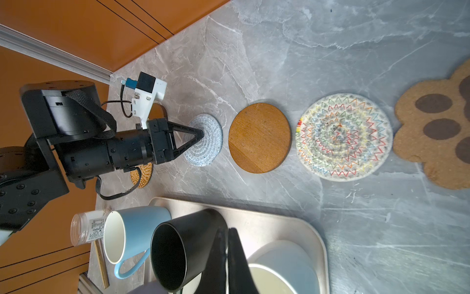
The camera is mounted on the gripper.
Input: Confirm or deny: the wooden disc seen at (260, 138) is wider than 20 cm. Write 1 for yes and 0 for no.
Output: 0
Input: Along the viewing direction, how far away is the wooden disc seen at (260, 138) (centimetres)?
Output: 26.6 cm.
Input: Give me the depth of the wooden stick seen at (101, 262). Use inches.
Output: 20.2 in.
